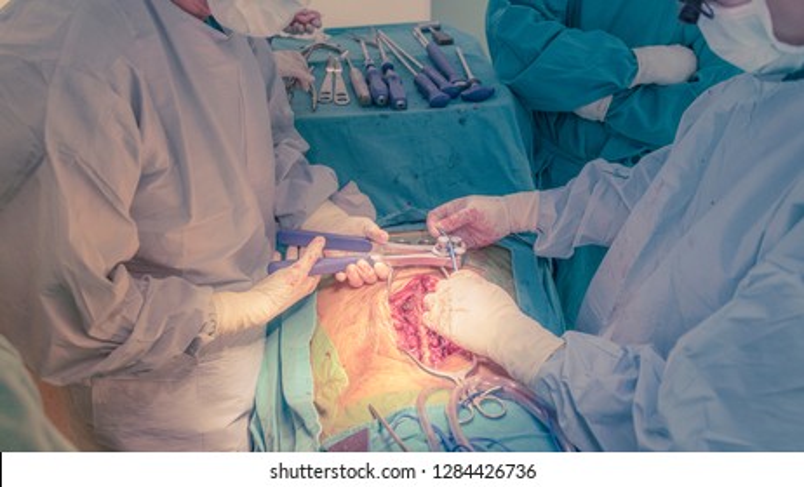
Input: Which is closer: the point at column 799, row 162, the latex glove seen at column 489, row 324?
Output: point at column 799, row 162
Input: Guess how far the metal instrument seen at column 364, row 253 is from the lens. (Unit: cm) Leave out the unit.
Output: 184
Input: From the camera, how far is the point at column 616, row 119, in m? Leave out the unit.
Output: 2.21
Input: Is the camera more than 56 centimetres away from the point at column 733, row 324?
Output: yes
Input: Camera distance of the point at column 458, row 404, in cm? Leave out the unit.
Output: 159
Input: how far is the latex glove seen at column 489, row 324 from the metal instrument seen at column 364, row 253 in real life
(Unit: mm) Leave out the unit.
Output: 288
